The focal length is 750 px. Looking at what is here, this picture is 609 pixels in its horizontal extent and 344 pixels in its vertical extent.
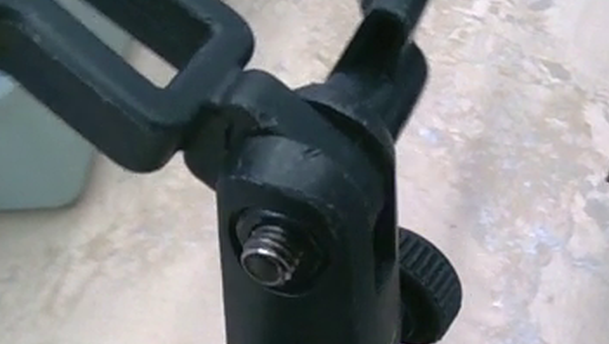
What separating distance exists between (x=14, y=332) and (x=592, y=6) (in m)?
0.424

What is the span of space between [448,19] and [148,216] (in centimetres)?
24.5

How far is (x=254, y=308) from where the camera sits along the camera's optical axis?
0.280ft

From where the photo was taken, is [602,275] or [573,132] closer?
[602,275]

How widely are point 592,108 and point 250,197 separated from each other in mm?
426

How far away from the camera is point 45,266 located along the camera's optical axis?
446 millimetres

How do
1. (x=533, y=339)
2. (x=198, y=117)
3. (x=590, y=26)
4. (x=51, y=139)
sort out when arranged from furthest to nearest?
(x=590, y=26), (x=51, y=139), (x=533, y=339), (x=198, y=117)

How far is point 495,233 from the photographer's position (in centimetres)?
41.1

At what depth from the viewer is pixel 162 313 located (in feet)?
1.354

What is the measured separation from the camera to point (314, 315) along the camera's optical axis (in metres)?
0.084

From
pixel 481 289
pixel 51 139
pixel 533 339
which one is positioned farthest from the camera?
pixel 51 139

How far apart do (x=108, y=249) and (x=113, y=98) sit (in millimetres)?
387

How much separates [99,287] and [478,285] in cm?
21.3

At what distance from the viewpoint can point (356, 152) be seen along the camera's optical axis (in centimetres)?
8.1

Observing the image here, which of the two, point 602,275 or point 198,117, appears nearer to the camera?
point 198,117

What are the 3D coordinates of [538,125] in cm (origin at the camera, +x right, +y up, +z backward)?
(14.4, 2.8, -45.6)

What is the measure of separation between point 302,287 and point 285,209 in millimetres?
10

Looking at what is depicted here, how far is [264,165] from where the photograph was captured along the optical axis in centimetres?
7.5

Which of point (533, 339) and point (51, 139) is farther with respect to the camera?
point (51, 139)

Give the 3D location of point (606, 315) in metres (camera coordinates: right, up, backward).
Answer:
(0.155, -0.073, -0.367)

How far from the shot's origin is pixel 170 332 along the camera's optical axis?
0.404 m

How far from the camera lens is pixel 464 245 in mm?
408

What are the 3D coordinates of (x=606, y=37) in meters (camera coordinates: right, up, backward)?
(0.201, 0.089, -0.496)
